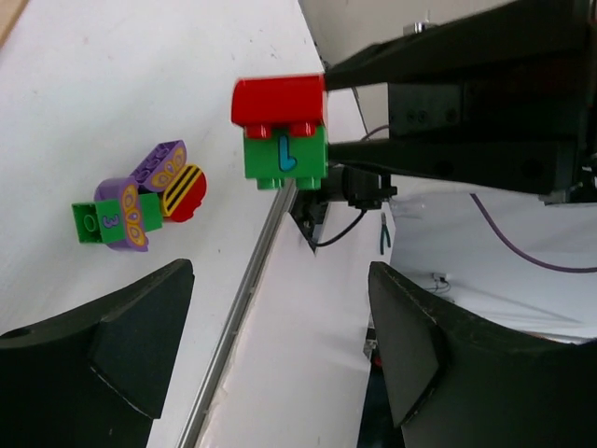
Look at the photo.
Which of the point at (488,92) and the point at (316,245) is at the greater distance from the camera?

The point at (316,245)

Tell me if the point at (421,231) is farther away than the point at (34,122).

Yes

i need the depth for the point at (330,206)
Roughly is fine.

0.72 m

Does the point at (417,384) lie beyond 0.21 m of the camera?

No

